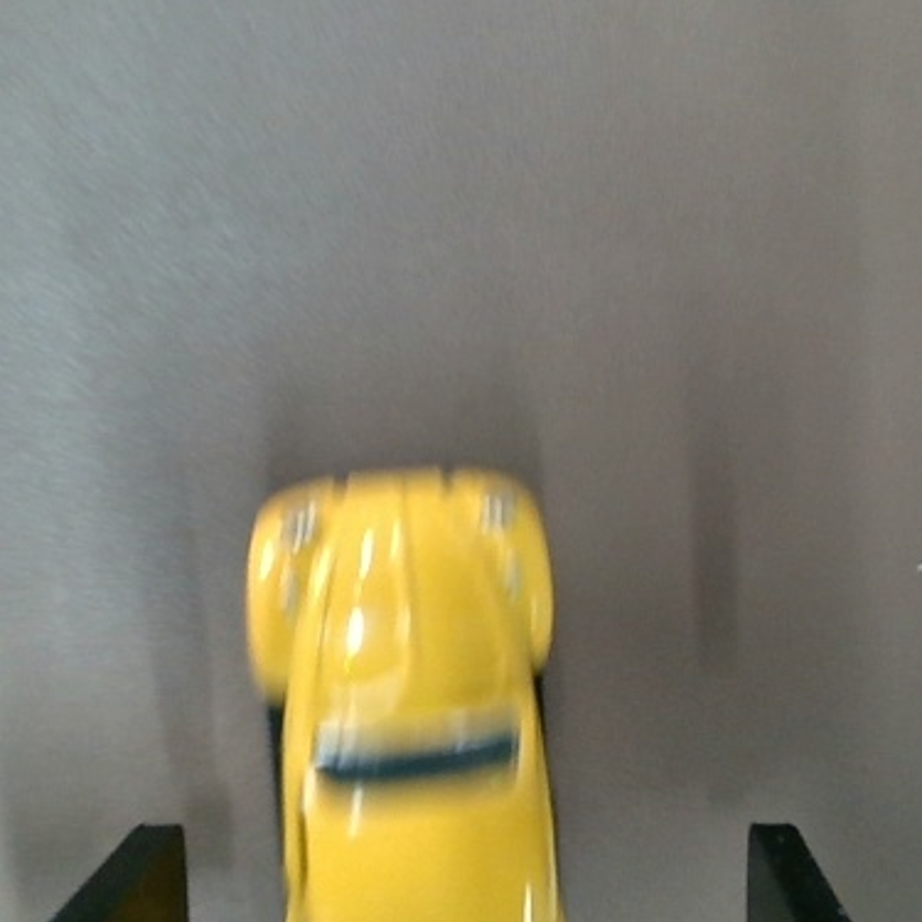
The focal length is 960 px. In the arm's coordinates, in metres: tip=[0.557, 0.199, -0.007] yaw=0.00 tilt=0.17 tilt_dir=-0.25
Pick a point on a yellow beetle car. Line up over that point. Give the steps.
Yellow beetle car: pixel (414, 741)
Where the gripper would land: (469, 840)
Error right in the image ≈ -0.009 m
Error up in the image ≈ 0.031 m
Image right, in the arm's axes = (cos(yaw), sin(yaw)) = (cos(0.00), sin(0.00)) = (1.000, 0.000)
Image up, in the arm's axes = (-sin(yaw), cos(yaw)) = (0.000, 1.000)
Move = error right * image right + error up * image up = -0.009 * (1.000, 0.000) + 0.031 * (0.000, 1.000) = (-0.009, 0.031) m
New position = tip + move = (0.557, 0.199) + (-0.009, 0.031) = (0.548, 0.230) m
Distance to move = sqrt((-0.009)^2 + 0.031^2) = 0.032 m
Lined up already (within 0.02 m)? 0.032 >= 0.02, so no
